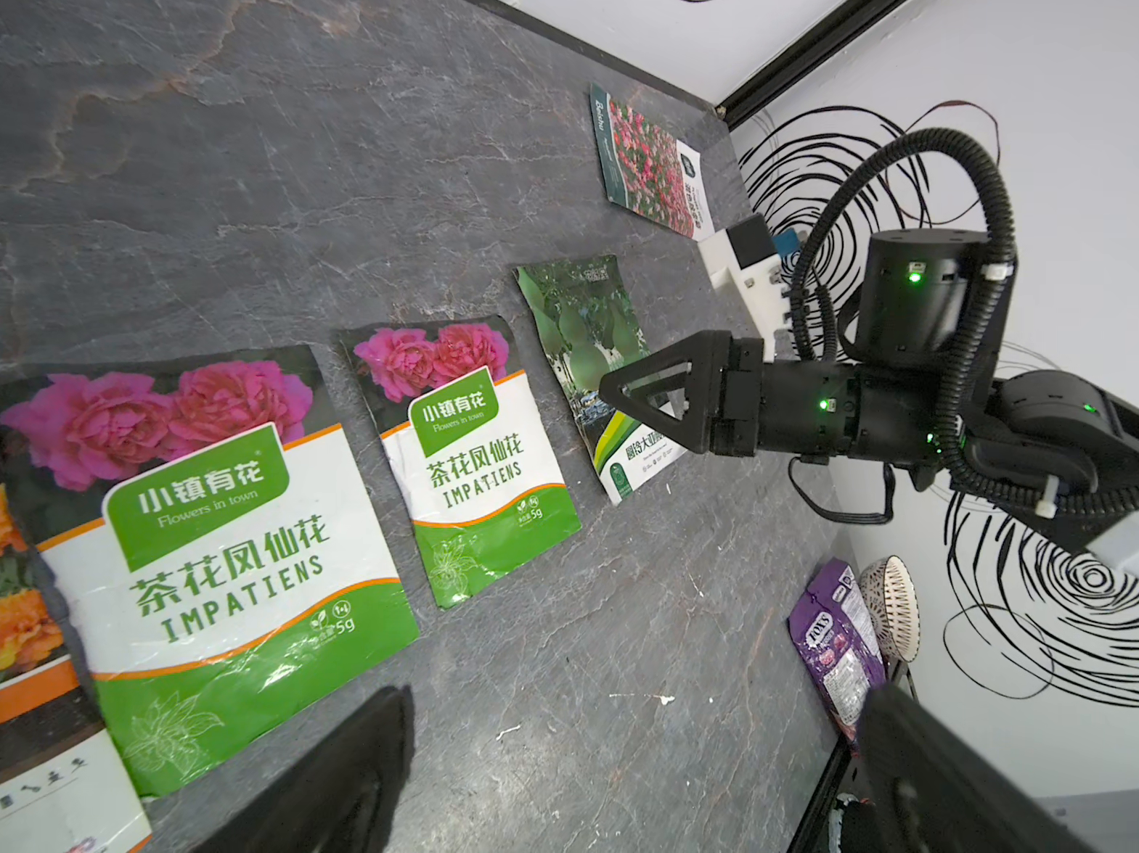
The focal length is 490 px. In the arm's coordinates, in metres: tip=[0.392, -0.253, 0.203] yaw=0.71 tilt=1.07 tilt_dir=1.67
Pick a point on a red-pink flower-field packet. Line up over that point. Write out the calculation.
Red-pink flower-field packet: pixel (191, 506)
Where the gripper would land: (328, 646)
Gap right in the image ≈ -0.060 m
Gap up in the image ≈ 0.051 m
Image right, in the arm's axes = (cos(yaw), sin(yaw)) = (cos(0.71), sin(0.71)) = (0.758, 0.652)
Image up, in the arm's axes = (-sin(yaw), cos(yaw)) = (-0.652, 0.758)
Move = gap right · image right + gap up · image up = -0.060 · (0.758, 0.652) + 0.051 · (-0.652, 0.758) = (-0.079, 0.000) m
New position = tip + move = (0.392, -0.253) + (-0.079, 0.000) = (0.313, -0.253) m
Length of the move = √((-0.079)² + 0.000²) = 0.079 m
Already lined up (within 0.02 m)? 0.079 ≥ 0.02, so no
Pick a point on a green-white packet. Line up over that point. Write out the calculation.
Green-white packet: pixel (443, 379)
Where the gripper would land: (328, 646)
Gap right in the image ≈ 0.035 m
Gap up in the image ≈ 0.135 m
Image right, in the arm's axes = (cos(yaw), sin(yaw)) = (cos(0.71), sin(0.71)) = (0.758, 0.652)
Image up, in the arm's axes = (-sin(yaw), cos(yaw)) = (-0.652, 0.758)
Move = gap right · image right + gap up · image up = 0.035 · (0.758, 0.652) + 0.135 · (-0.652, 0.758) = (-0.061, 0.125) m
New position = tip + move = (0.392, -0.253) + (-0.061, 0.125) = (0.331, -0.128) m
Length of the move = √((-0.061)² + 0.125²) = 0.139 m
Already lined up (within 0.02 m)? 0.139 ≥ 0.02, so no
